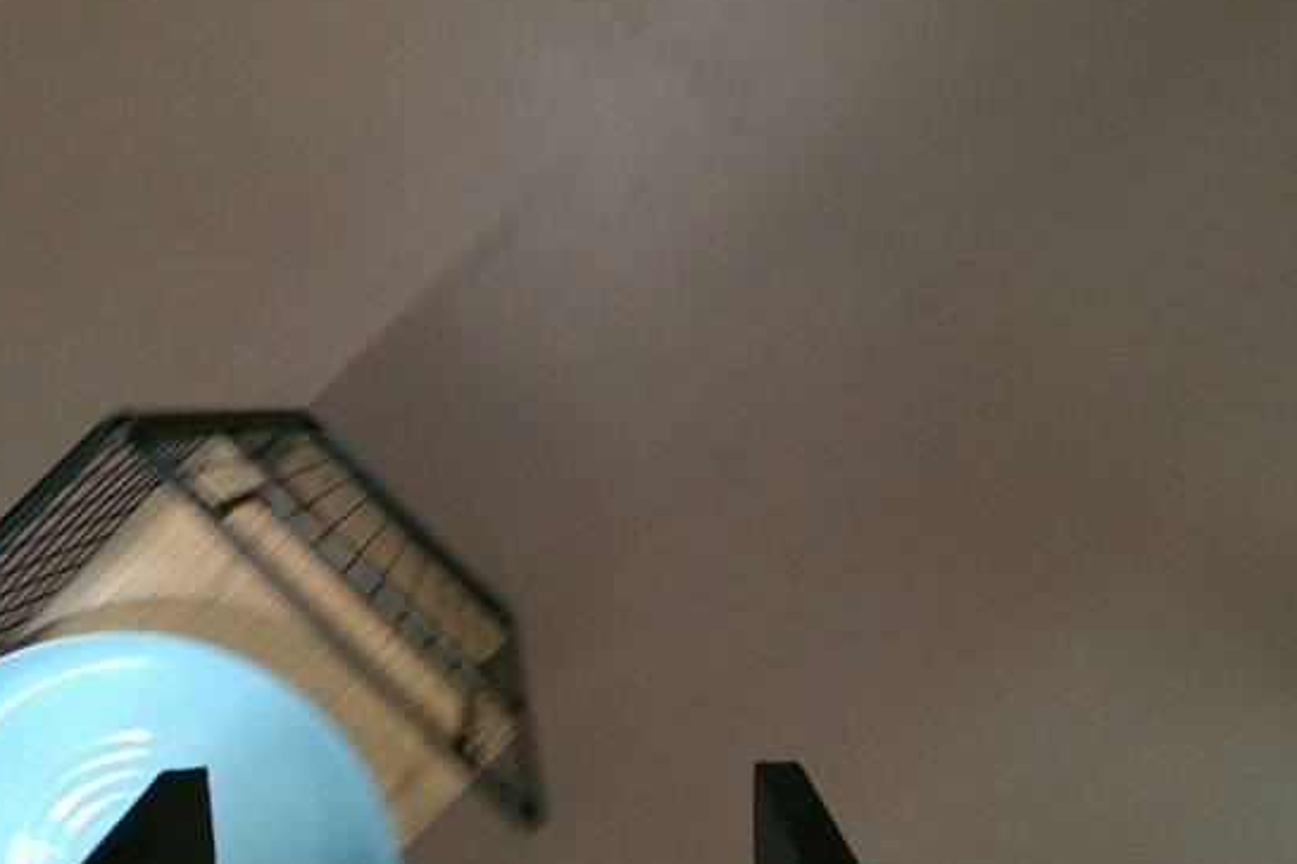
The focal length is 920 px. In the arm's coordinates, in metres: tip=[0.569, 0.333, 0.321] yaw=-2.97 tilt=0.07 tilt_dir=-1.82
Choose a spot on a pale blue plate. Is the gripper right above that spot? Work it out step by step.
Pale blue plate: pixel (1, 786)
Going straight down, the gripper lands at: (500, 524)
Offset right in the picture ≈ -0.156 m
Offset up in the picture ≈ -0.053 m
Picture right, in the arm's axes = (cos(yaw), sin(yaw)) = (cos(-2.97), sin(-2.97)) = (-0.985, -0.171)
Picture up, in the arm's axes = (-sin(yaw), cos(yaw)) = (0.171, -0.985)
Move = offset right × picture right + offset up × picture up = -0.156 × (-0.985, -0.171) + (-0.053) × (0.171, -0.985) = (0.145, 0.079) m
Goal = tip + move = (0.569, 0.333) + (0.145, 0.079) = (0.714, 0.412) m
Length of the move = √(0.145² + 0.079²) = 0.165 m
Lined up (within 0.02 m)? 0.165 ≥ 0.02, so no
